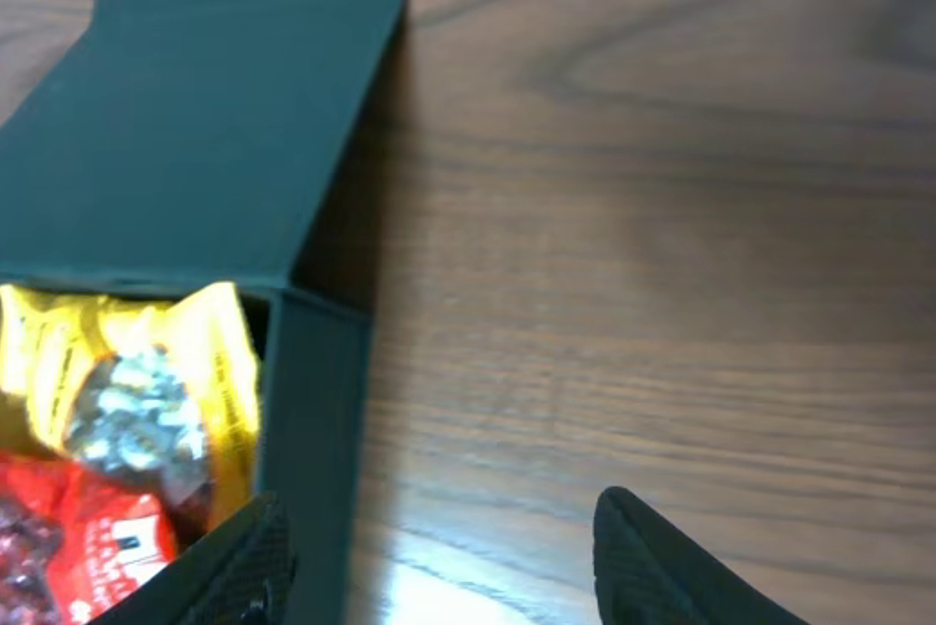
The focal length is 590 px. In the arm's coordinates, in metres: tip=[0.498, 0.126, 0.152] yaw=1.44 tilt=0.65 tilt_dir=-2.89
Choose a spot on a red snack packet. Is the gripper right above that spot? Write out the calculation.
Red snack packet: pixel (56, 541)
Going straight down, the gripper lands at: (537, 464)
Gap right in the image ~ -0.173 m
Gap up in the image ~ -0.028 m
Image right, in the arm's axes = (cos(yaw), sin(yaw)) = (cos(1.44), sin(1.44)) = (0.130, 0.991)
Image up, in the arm's axes = (-sin(yaw), cos(yaw)) = (-0.991, 0.130)
Move = gap right * image right + gap up * image up = -0.173 * (0.130, 0.991) + (-0.028) * (-0.991, 0.130) = (0.005, -0.175) m
New position = tip + move = (0.498, 0.126) + (0.005, -0.175) = (0.503, -0.049) m
Length of the move = sqrt(0.005**2 + (-0.175)**2) = 0.175 m
Lined up (within 0.02 m)? 0.175 >= 0.02, so no
